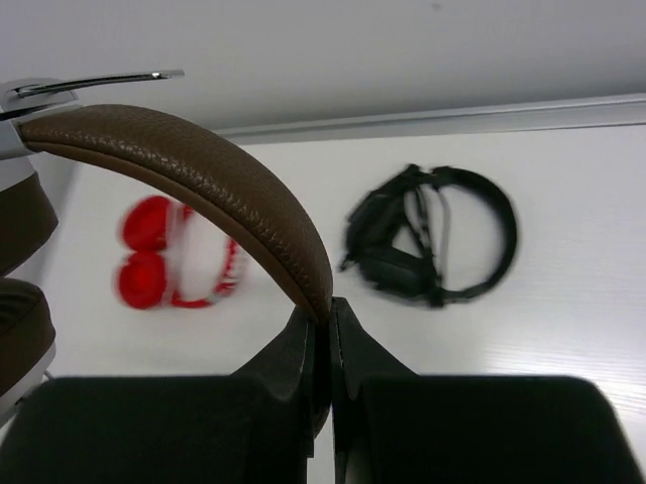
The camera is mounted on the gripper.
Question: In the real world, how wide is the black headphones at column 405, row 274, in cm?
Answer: 17.9

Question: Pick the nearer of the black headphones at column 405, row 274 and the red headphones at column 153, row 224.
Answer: black headphones

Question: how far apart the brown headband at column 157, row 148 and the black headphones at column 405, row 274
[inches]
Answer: 13.6

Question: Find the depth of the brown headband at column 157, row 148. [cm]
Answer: 9.4

